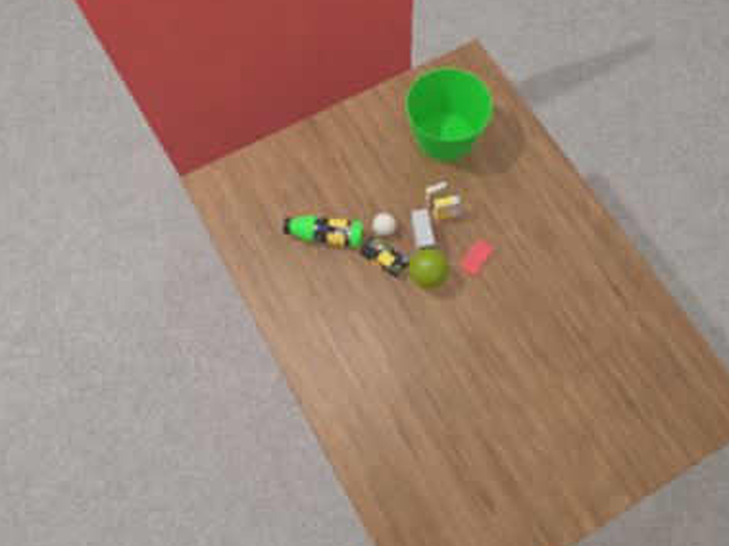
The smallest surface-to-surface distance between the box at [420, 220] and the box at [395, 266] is 0.02 m.
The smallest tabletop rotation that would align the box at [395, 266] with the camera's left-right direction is 36°.
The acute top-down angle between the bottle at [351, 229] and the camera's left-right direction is 8°.
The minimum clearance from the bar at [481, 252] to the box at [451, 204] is 0.06 m.
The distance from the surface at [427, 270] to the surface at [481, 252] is 0.13 m.
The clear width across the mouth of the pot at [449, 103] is 0.15 m.
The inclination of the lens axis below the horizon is 68°.
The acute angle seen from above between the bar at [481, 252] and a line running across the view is 54°.
